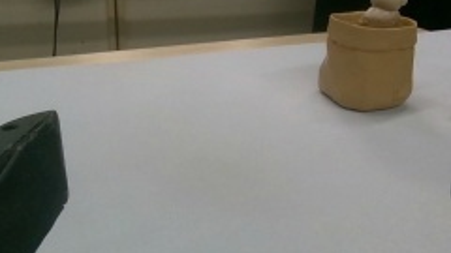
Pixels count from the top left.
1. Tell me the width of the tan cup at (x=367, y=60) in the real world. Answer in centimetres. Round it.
Approximately 8 cm
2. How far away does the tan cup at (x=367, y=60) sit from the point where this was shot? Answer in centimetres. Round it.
Approximately 35 cm
